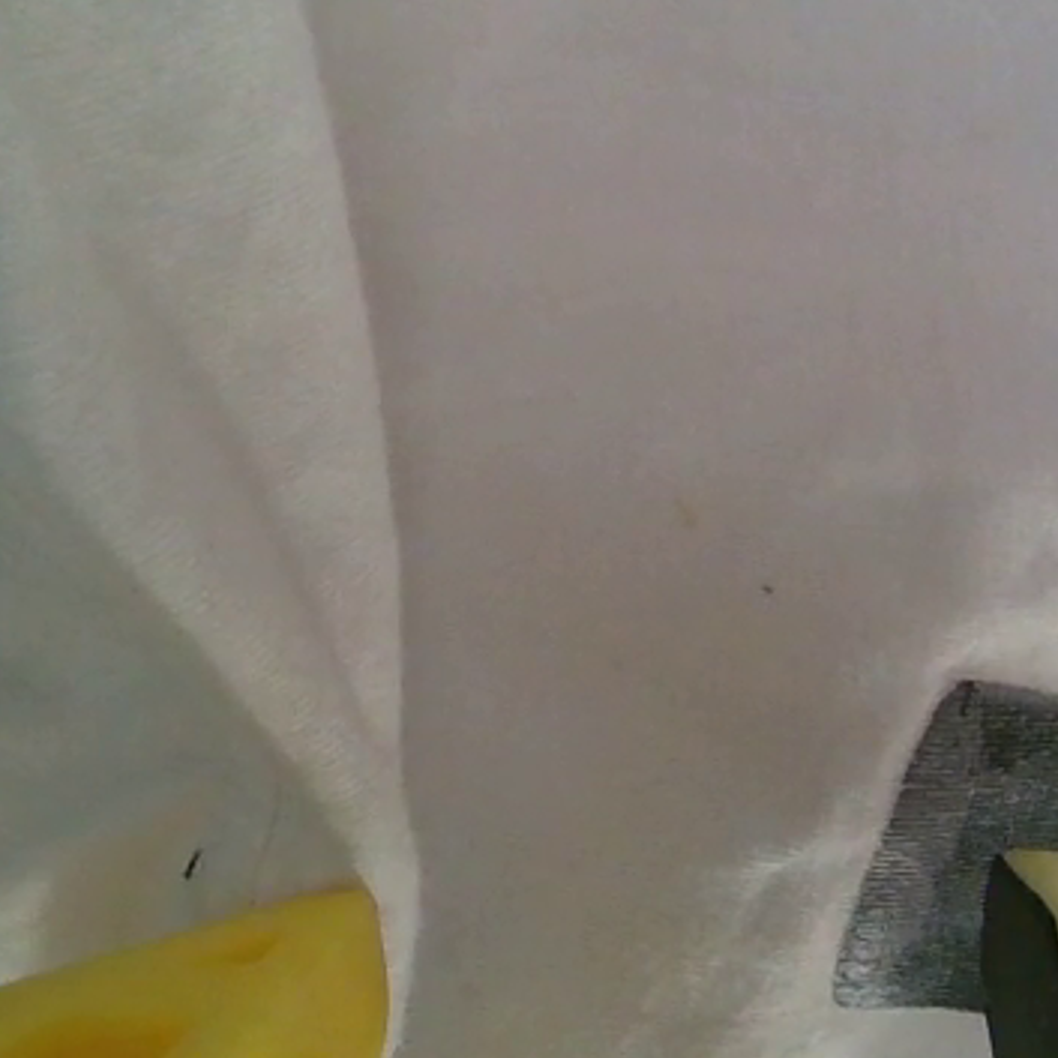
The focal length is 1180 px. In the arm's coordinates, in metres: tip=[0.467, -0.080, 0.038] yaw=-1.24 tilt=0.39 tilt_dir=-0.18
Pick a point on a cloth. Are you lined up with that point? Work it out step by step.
Cloth: pixel (903, 199)
Spot straight below the gripper: (638, 812)
Offset right in the picture ≈ 0.026 m
Offset up in the picture ≈ 0.058 m
Picture right, in the arm's axes = (cos(yaw), sin(yaw)) = (cos(-1.24), sin(-1.24)) = (0.325, -0.946)
Picture up, in the arm's axes = (-sin(yaw), cos(yaw)) = (0.946, 0.325)
Move = offset right × picture right + offset up × picture up = 0.026 × (0.325, -0.946) + 0.058 × (0.946, 0.325) = (0.063, -0.006) m
New position = tip + move = (0.467, -0.080) + (0.063, -0.006) = (0.530, -0.086) m
Length of the move = √(0.063² + (-0.006)²) = 0.063 m
Lined up (within 0.02 m)? 0.063 ≥ 0.02, so no
